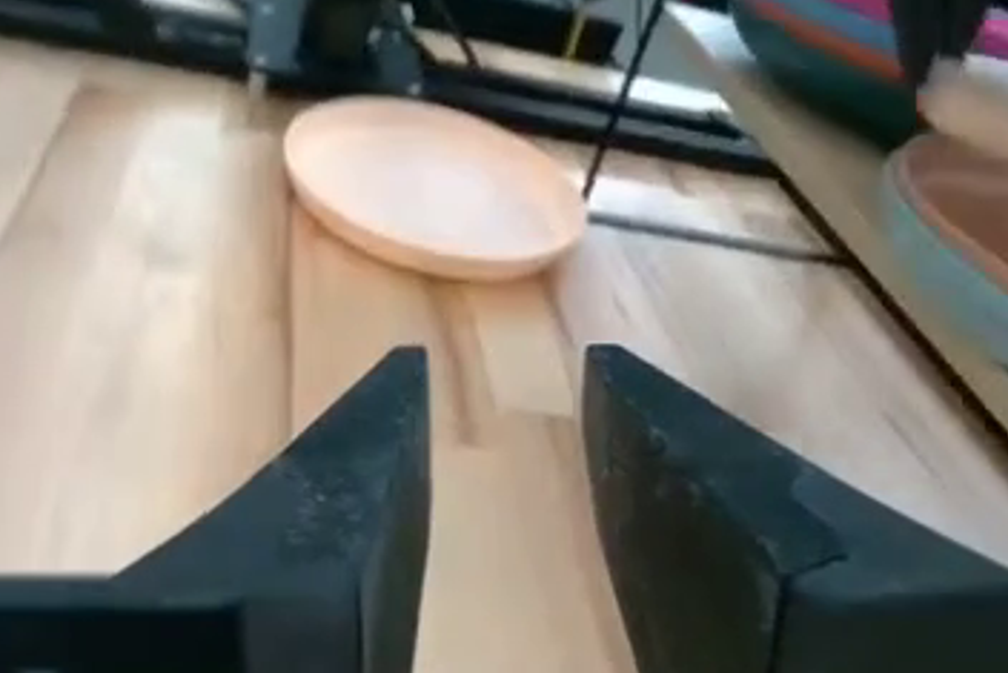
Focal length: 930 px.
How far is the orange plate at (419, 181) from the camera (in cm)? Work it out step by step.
True size ≈ 18.1 cm
Edges: (285, 146), (579, 234)
Apparent size = √((579 - 285)² + (234 - 146)²) = 307 px
Distance from the camera = focal length × true size / apparent size = 930 × 18.1 / 307 = 54.8 cm
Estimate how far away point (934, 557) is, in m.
0.060
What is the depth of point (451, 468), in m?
0.373
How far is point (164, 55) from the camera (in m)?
0.625
